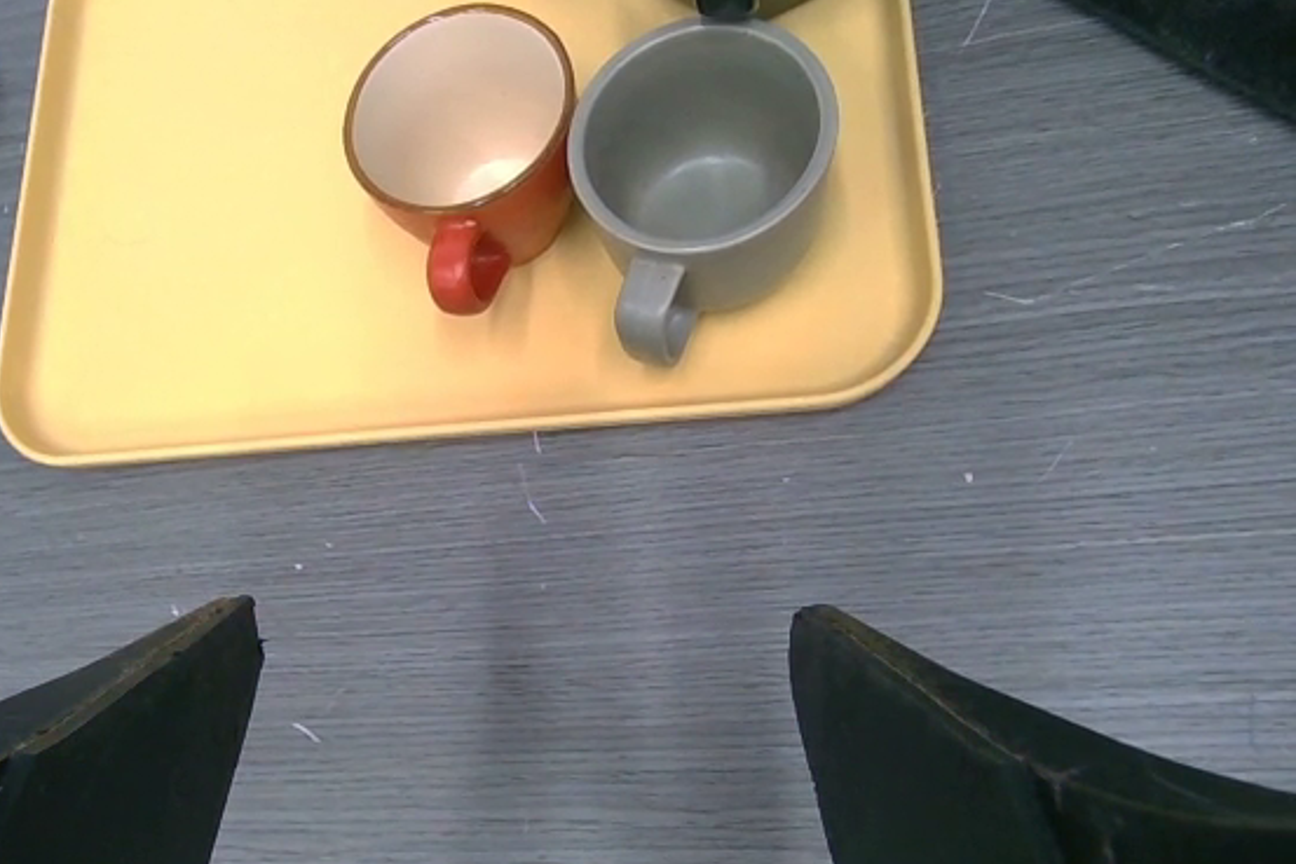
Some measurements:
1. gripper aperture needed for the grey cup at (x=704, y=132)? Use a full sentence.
The grey cup at (x=704, y=132) is roughly 2.4 inches across.
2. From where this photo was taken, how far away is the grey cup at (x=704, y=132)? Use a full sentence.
In camera coordinates, the grey cup at (x=704, y=132) has a depth of 10.4 inches.
